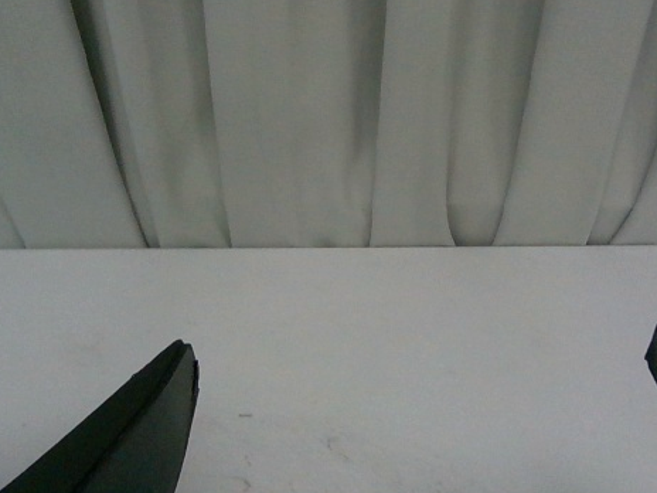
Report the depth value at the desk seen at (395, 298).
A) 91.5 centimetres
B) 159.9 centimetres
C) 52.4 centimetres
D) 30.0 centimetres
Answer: C
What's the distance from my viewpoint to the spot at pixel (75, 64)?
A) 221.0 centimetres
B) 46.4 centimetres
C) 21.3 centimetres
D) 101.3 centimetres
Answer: B
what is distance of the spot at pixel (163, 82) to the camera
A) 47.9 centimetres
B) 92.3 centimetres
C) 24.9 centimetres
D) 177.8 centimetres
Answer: A
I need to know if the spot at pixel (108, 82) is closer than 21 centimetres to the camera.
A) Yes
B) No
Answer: B
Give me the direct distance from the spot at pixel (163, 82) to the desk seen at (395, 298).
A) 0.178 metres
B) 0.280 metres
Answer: B
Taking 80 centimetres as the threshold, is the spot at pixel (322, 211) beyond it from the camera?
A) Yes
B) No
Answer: B
